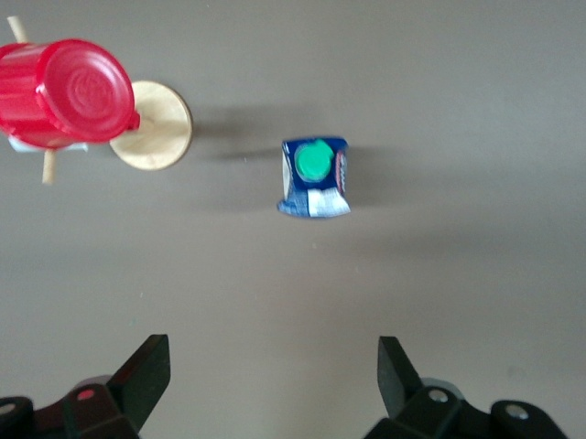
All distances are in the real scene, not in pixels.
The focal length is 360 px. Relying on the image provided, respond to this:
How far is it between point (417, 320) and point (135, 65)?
0.571 meters

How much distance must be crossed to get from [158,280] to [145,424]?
10.74 inches

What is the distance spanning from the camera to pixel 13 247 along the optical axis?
0.559 m

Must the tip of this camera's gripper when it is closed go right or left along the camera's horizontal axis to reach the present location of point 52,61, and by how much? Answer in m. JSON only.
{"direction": "left", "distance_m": 0.138}

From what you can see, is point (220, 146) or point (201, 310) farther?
point (201, 310)

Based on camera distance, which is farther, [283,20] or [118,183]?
[118,183]

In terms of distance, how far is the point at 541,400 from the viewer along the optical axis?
583mm

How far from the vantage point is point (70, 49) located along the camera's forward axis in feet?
0.725

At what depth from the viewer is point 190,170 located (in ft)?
1.732

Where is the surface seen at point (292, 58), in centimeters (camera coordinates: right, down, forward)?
(-0.5, -23.1, 49.4)

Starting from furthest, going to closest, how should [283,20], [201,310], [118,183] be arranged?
[201,310]
[118,183]
[283,20]

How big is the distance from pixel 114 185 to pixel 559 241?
0.679m

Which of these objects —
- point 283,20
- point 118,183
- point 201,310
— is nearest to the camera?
point 283,20

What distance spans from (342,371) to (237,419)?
0.665 ft

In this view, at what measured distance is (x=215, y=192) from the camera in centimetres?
53.3

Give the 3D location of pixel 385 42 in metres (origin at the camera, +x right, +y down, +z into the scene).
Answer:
(0.123, -0.250, 0.487)

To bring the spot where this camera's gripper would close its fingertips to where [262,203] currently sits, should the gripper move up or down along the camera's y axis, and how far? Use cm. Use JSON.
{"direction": "up", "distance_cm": 9.2}

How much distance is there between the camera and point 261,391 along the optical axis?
0.596 m

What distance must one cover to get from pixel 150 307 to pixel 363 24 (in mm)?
532

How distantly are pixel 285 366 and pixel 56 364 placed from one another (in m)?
0.390

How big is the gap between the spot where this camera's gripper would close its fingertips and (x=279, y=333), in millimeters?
426

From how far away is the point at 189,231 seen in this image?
0.546m

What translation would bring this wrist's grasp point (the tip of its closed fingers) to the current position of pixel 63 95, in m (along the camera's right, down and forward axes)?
(-0.136, -0.143, 0.057)

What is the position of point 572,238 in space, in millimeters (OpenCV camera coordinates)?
(417, 22, 530)

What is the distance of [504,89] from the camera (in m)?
0.493

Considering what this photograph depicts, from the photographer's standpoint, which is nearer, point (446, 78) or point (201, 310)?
point (446, 78)

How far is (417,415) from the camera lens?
0.095m
